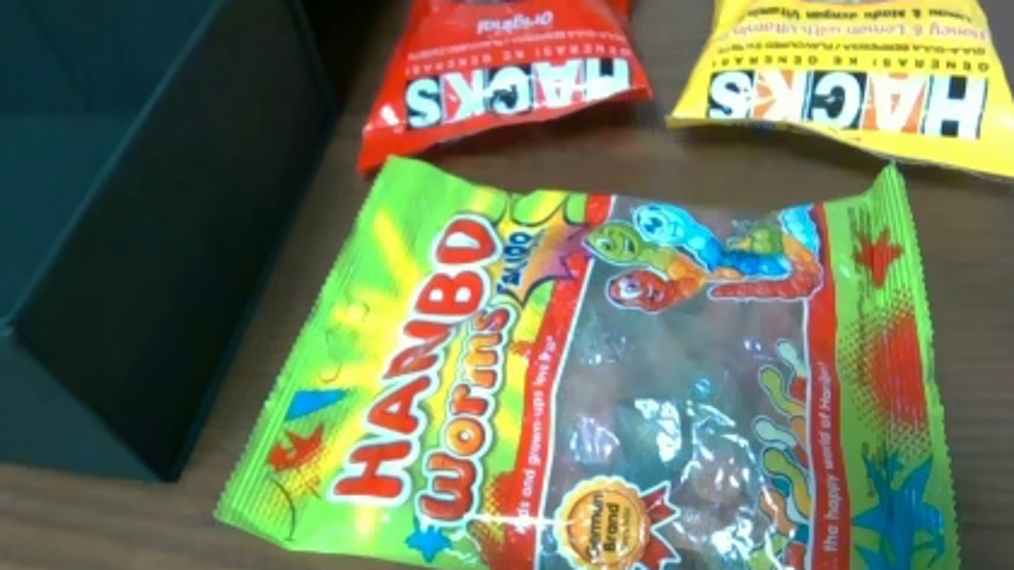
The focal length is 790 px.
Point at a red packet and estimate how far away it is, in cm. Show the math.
Position in the image: (515, 54)
Endpoints: (392, 60), (628, 40)
Size in pixels = sqrt((628 - 392)^2 + (60 - 40)^2) = 237 px
Physical size: about 9.2 cm
Distance from the camera = focal length * physical size / size in pixels = 790 * 9.2 / 237 = 30.7 cm
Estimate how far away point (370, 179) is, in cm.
30.8
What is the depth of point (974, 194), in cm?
26.2
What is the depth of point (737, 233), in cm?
24.2
